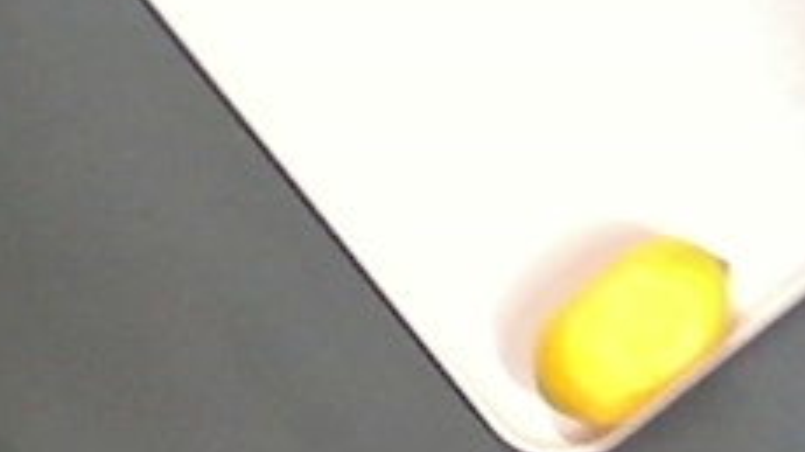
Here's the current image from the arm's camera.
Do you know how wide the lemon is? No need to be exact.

5 cm

